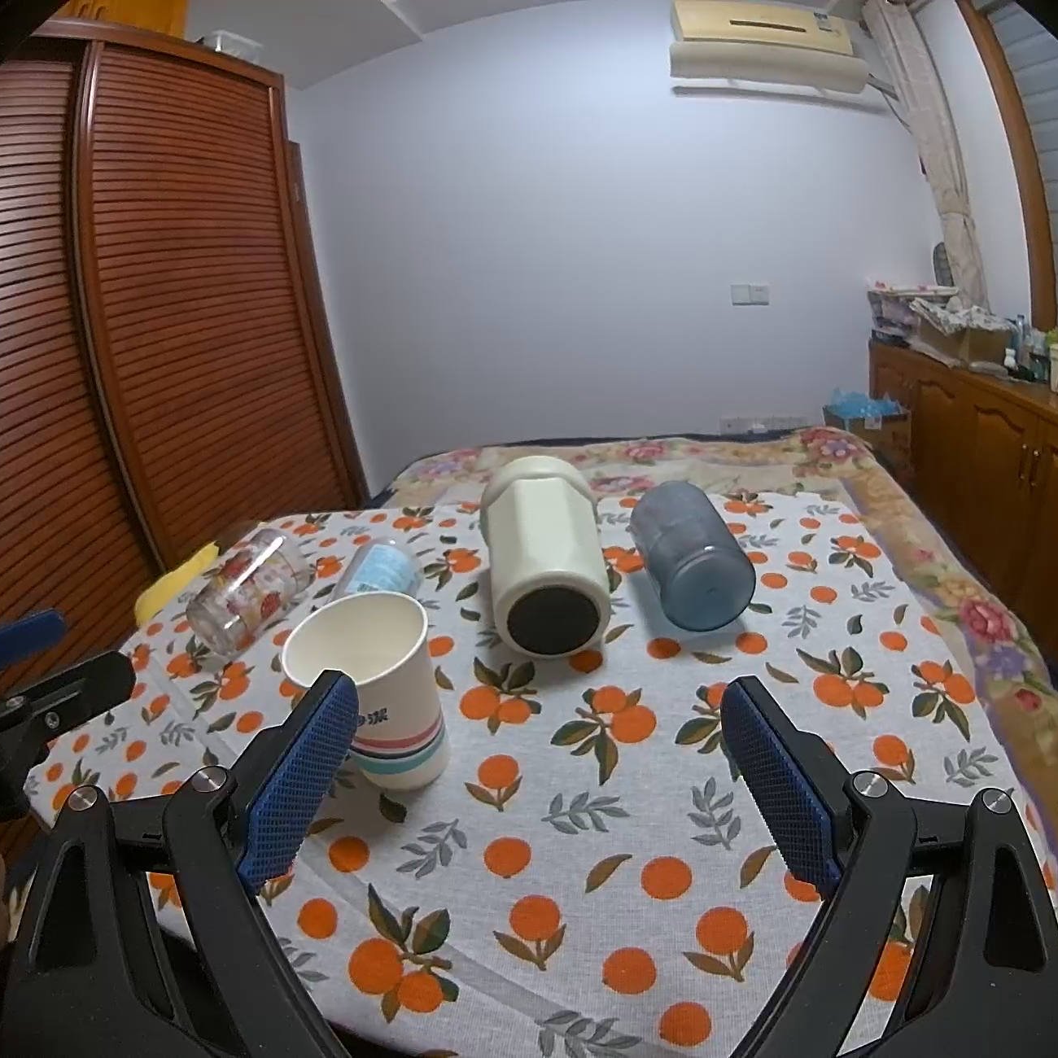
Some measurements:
The cream mug sits 0.278 m from the camera.
The distance from the camera to the blue tumbler comes out to 0.284 m.
Seen from the camera, the floral blanket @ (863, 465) lies at a depth of 1.070 m.
